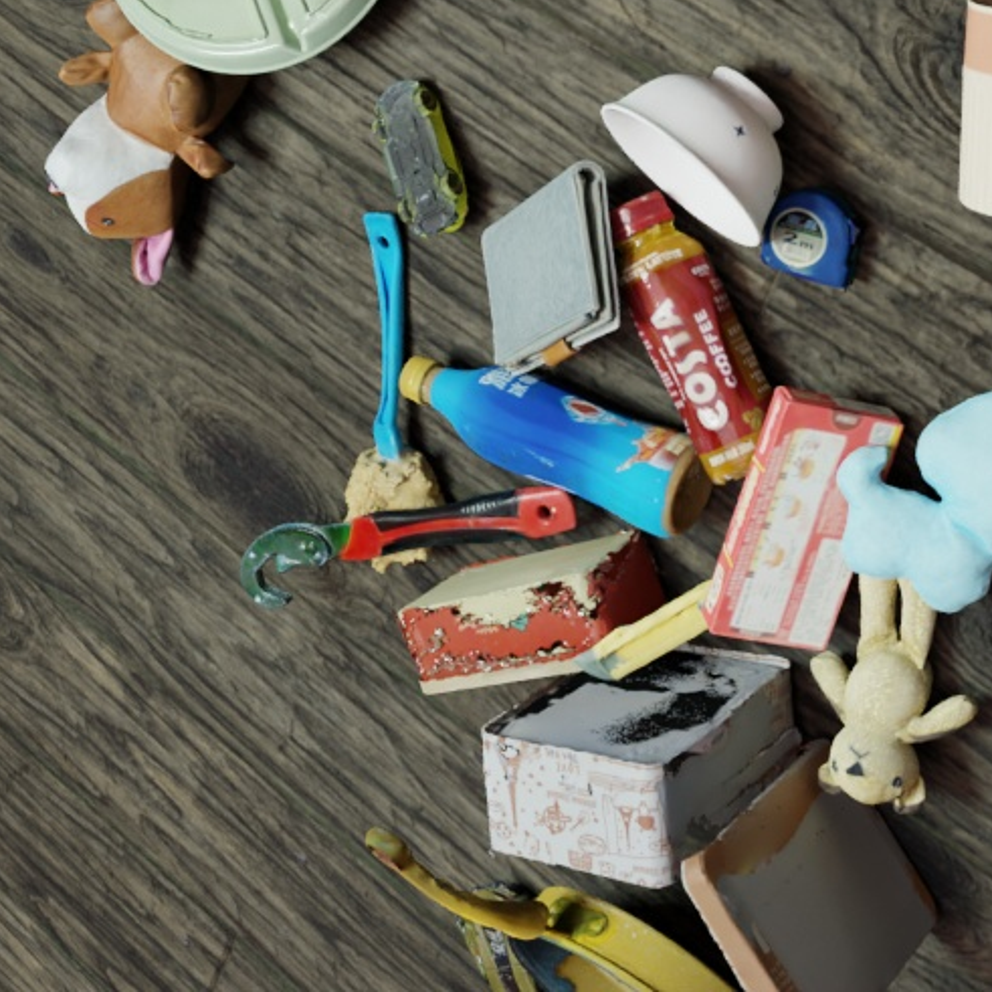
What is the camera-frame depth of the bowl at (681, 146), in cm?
105.8
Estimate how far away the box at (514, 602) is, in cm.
120.4
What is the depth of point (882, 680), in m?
1.05
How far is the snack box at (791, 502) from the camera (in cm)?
107.8
